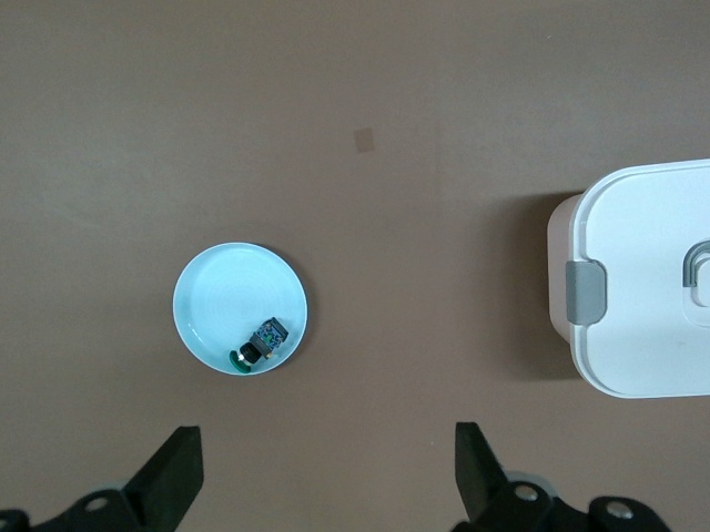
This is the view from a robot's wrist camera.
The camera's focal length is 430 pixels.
**Question:** Depth reading at the point at x=36, y=176, in cm? Format: JSON
**Answer:** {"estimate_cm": 59.1}

**Question:** Guess how far the point at x=56, y=73 is from the lens. Measure in cm. Format: JSON
**Answer:** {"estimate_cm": 57.1}

**Question:** How far back from the lens is the point at x=303, y=489, in cm? Format: JSON
**Answer:** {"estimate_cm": 63.4}

**Question:** Any idea how far the point at x=343, y=258 is from the point at x=85, y=91, in cm? Format: JSON
**Answer:** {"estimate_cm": 41.3}

**Question:** Depth estimate for the point at x=85, y=91, please. Measure in cm. Format: JSON
**Answer:** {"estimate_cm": 57.2}

**Question:** Tell me the distance from the camera to the point at x=343, y=258. Measure in cm. Format: JSON
**Answer:** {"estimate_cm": 58.6}

